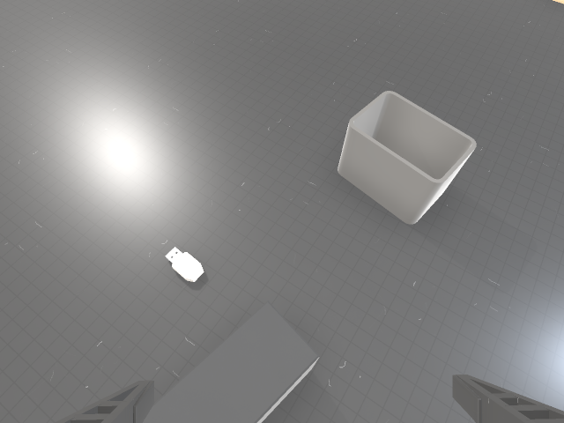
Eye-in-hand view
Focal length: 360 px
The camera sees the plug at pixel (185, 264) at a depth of 31.6 centimeters.
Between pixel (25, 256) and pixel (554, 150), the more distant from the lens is pixel (554, 150).
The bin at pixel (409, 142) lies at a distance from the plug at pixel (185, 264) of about 25.3 centimeters.
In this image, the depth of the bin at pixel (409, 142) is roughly 36.9 centimeters.
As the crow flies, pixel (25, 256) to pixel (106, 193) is 8.9 centimeters.
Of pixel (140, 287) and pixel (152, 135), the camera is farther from pixel (152, 135).
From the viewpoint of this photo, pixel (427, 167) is 37.2 centimeters away.
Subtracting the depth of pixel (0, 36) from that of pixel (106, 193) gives -13.0 centimeters.
